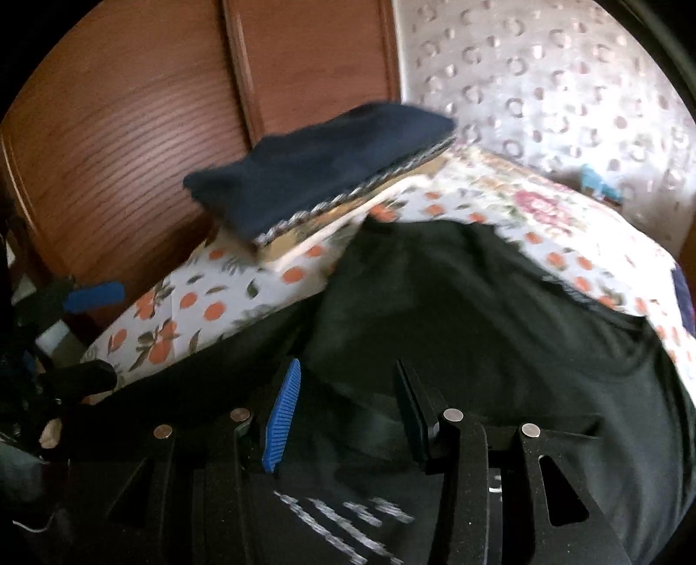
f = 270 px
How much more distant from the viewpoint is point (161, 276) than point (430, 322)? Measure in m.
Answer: Around 0.435 metres.
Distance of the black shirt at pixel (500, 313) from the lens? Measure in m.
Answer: Around 0.171 metres.
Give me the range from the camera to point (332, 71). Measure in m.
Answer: Around 0.649 metres.
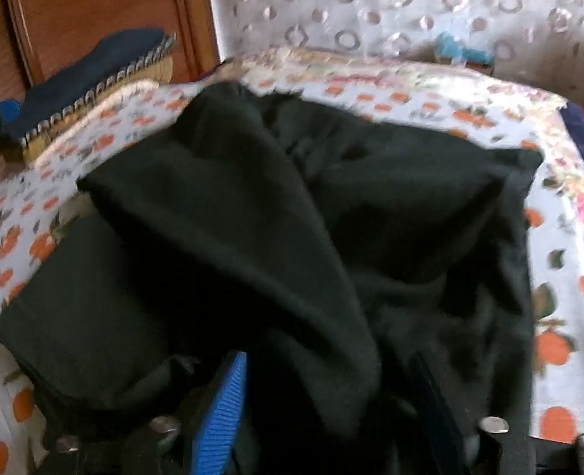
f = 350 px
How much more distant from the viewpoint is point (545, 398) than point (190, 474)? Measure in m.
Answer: Around 0.049 metres.
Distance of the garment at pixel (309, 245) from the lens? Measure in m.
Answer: Around 0.147 metres.
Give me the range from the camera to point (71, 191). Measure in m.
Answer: Around 0.289 metres.
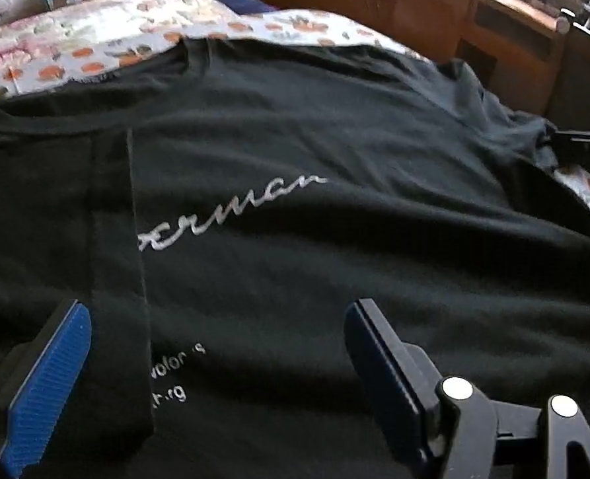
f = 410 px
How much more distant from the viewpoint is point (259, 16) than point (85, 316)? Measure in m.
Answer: Around 0.299 metres.
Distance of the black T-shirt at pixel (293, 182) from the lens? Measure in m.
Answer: Around 0.206 metres.
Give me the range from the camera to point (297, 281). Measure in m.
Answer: Around 0.169 metres.
